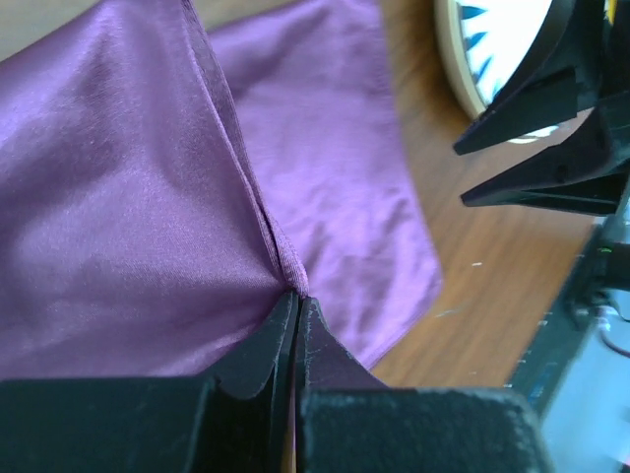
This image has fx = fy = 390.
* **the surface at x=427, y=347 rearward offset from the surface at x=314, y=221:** 3 in
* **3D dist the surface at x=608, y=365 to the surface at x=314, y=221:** 25 in
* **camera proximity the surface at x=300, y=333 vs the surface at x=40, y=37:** the surface at x=300, y=333
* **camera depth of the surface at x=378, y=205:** 11 in
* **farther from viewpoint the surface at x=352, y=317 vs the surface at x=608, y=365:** the surface at x=608, y=365
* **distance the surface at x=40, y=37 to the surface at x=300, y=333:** 6 in
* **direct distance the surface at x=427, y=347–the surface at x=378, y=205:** 5 in
